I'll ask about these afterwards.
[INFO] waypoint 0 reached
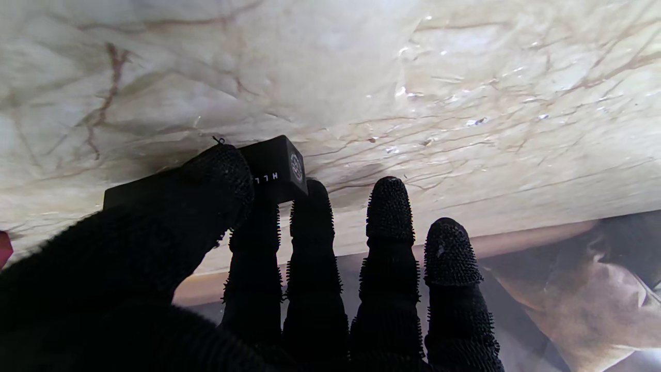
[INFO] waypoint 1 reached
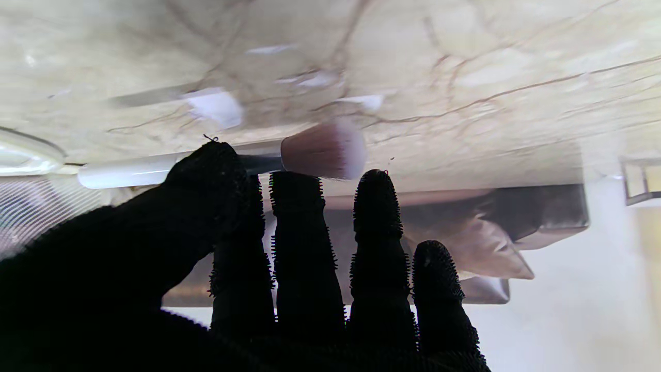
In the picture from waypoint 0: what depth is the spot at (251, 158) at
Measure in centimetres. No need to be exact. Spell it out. Ten centimetres
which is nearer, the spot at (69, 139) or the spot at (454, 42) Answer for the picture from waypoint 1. The spot at (454, 42)
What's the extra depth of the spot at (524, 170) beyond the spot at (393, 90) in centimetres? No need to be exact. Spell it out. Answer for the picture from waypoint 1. Twenty-three centimetres
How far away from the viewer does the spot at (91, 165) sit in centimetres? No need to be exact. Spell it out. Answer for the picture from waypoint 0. Nine centimetres
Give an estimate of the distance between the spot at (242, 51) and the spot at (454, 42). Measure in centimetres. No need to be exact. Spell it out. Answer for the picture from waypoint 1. Eight centimetres
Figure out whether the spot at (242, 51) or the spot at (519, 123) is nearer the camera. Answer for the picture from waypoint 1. The spot at (242, 51)
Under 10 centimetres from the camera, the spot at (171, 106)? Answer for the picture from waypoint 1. No
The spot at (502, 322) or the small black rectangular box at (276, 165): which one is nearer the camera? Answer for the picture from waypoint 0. The small black rectangular box at (276, 165)
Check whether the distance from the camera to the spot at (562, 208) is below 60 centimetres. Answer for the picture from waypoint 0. Yes
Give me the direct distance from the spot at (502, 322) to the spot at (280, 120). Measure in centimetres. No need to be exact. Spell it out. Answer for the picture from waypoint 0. Thirty-eight centimetres
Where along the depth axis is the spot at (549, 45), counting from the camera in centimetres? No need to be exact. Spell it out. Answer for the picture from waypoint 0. Eight centimetres
